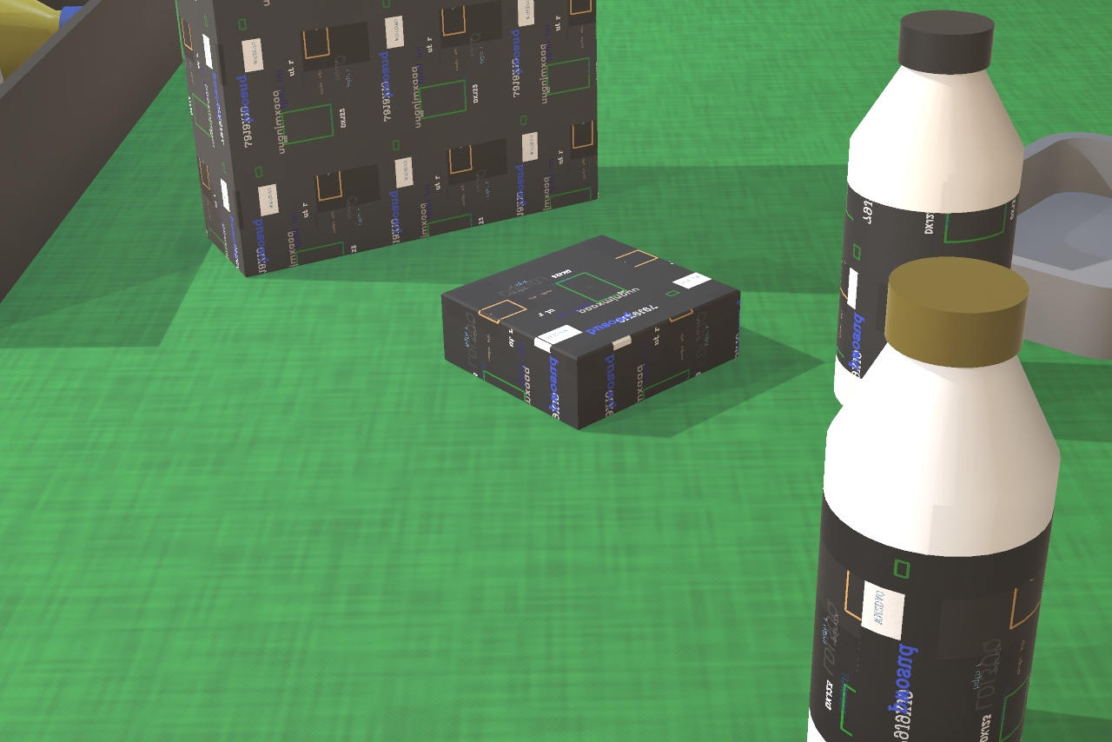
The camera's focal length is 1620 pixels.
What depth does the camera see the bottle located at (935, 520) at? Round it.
35 cm from the camera.
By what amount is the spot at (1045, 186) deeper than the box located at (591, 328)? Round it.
My estimate is 17 cm.
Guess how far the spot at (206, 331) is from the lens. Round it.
Around 65 cm.
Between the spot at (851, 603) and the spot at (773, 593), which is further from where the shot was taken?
I'd go with the spot at (773, 593).
